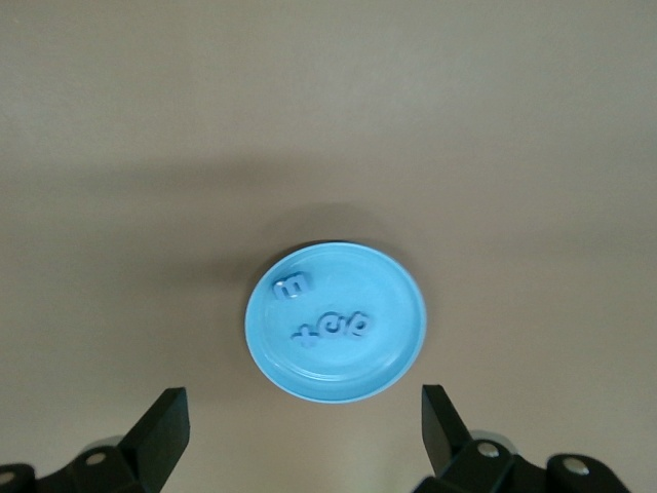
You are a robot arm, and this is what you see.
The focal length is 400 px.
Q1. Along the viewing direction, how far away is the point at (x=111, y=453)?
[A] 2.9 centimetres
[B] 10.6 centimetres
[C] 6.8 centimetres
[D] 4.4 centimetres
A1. B

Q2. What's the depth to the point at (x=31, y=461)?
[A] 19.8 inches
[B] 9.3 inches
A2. A

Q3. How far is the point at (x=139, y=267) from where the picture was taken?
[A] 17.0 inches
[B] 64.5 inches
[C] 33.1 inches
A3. A

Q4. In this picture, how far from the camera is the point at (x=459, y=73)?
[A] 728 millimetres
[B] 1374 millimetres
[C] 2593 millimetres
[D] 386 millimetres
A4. D

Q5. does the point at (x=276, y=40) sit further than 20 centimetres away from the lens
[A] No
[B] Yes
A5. B

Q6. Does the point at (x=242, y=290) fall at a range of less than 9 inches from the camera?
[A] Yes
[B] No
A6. B

